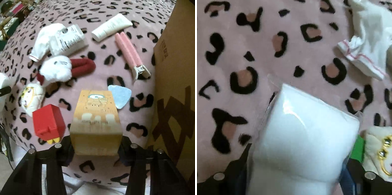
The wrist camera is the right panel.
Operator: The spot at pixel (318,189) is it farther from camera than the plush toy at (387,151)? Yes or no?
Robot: No.
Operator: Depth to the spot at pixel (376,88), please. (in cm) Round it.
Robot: Looking through the camera, the spot at pixel (376,88) is about 19 cm away.
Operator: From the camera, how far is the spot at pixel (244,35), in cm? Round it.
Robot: From the viewpoint of this photo, the spot at pixel (244,35) is 17 cm away.
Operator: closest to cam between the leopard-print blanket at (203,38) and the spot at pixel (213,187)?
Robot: Comparing the leopard-print blanket at (203,38) and the spot at pixel (213,187), the smaller distance from the camera belongs to the spot at pixel (213,187).
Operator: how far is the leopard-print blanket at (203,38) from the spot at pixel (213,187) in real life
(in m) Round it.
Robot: The distance separating the spot at pixel (213,187) and the leopard-print blanket at (203,38) is roughly 0.18 m.
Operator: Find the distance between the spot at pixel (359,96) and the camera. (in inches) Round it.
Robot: The z-distance from the camera to the spot at pixel (359,96) is 7 in.
